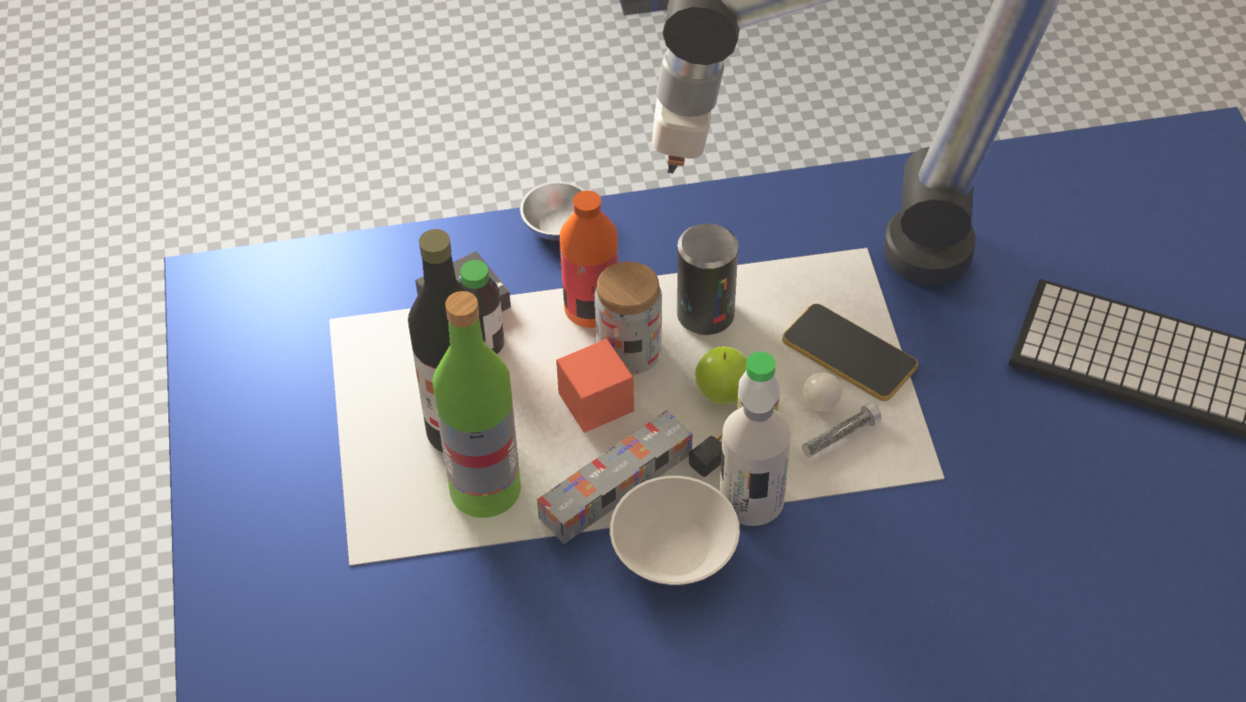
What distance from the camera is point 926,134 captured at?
323.4 centimetres

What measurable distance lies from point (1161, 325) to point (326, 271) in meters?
0.957

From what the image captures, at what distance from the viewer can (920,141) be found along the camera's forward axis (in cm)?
322.3

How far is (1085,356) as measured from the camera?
2004 mm

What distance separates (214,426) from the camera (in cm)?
198.2

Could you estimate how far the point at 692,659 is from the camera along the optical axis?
179.2 cm

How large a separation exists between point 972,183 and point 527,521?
617 millimetres

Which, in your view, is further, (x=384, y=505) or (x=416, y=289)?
(x=416, y=289)

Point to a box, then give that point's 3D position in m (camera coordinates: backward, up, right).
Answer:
(614, 476), at (-1.885, -0.130, -0.009)

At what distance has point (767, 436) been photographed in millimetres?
1790

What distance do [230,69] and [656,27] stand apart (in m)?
0.799

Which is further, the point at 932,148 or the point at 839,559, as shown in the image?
the point at 932,148

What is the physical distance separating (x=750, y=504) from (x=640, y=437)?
143 millimetres

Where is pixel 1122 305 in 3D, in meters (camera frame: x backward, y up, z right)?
(-2.054, 0.052, 0.567)

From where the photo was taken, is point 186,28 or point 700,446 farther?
point 186,28

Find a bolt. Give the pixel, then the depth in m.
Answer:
(844, 429), 1.941 m

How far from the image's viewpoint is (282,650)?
1.805 m

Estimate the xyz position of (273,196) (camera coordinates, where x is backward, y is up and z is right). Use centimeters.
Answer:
(-316.0, 26.9, -60.9)

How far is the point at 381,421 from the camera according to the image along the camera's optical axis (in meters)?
1.980
